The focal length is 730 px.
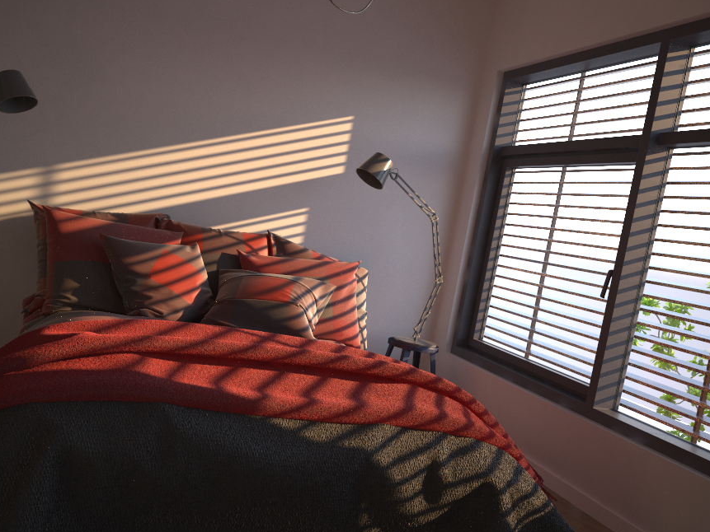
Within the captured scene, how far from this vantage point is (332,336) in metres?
4.04

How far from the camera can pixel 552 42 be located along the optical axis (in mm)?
4367

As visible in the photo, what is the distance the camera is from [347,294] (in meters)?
4.22

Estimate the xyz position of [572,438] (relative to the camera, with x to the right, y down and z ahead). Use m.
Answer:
(1.10, 0.87, 3.64)

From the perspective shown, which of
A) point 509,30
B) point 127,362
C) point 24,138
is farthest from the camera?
point 509,30

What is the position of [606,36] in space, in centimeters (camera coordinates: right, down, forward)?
(133, -121, 390)

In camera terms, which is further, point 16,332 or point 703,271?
point 16,332

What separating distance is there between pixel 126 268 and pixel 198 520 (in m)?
1.65

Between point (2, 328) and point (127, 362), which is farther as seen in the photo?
point (2, 328)

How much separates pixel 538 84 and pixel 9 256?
341cm

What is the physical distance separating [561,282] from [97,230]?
2.58 meters

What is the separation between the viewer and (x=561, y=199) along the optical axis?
433 centimetres

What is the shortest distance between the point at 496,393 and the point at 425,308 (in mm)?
727

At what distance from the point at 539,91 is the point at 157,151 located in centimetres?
244

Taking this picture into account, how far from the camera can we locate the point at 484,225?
4962 millimetres

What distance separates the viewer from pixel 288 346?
121 inches

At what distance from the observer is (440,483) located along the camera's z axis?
264cm

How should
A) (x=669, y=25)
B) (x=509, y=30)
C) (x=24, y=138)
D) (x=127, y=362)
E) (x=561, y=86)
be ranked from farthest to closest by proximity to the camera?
(x=509, y=30)
(x=561, y=86)
(x=24, y=138)
(x=669, y=25)
(x=127, y=362)

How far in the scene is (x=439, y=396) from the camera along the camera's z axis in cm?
298

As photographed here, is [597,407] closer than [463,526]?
No

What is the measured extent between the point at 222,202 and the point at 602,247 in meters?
2.29

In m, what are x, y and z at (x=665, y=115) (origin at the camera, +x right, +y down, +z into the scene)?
(1.50, -0.73, 3.56)

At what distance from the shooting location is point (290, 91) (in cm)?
467
